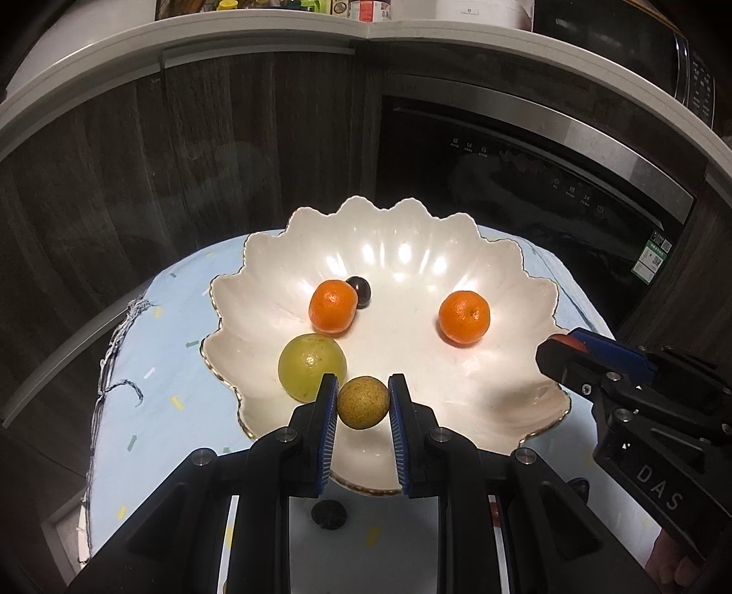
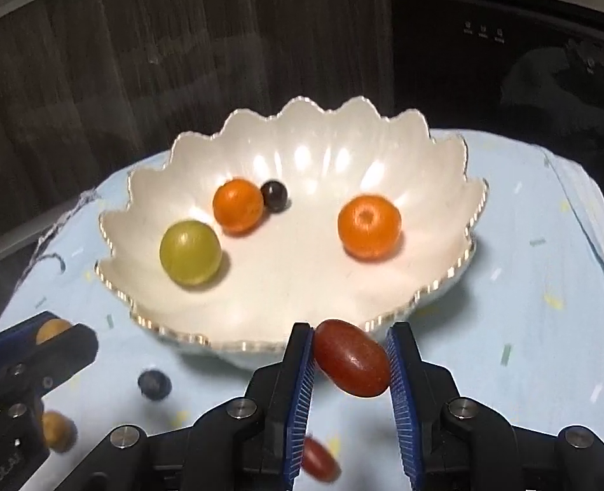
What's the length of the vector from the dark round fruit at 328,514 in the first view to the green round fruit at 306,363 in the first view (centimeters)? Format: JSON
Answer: {"estimate_cm": 10.0}
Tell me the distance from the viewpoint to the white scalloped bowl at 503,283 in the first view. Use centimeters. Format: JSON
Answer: {"estimate_cm": 25.2}
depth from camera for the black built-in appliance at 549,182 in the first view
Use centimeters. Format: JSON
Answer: {"estimate_cm": 33.7}
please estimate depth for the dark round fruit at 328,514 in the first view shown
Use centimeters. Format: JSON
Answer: {"estimate_cm": 14.0}
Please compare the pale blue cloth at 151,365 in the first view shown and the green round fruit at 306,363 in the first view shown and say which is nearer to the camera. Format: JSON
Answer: {"estimate": "green round fruit"}
